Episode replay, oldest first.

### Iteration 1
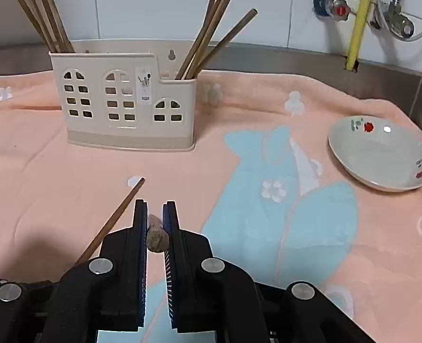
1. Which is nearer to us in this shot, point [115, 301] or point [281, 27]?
Point [115, 301].
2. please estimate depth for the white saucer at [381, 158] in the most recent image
41.8 cm.

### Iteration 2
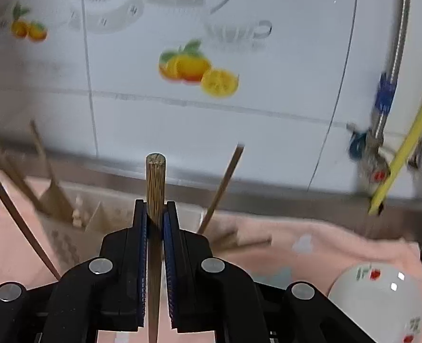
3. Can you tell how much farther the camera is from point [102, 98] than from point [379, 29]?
9.3 cm.
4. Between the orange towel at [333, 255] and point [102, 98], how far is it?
43.7 cm.
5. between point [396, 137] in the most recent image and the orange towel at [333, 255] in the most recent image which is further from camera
The orange towel at [333, 255] in the most recent image.
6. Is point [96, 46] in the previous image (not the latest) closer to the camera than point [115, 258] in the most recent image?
No.
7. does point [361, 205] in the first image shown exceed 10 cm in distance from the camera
Yes.
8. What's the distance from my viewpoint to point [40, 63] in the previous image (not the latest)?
44.8 cm.
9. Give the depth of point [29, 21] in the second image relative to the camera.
30.7 cm.
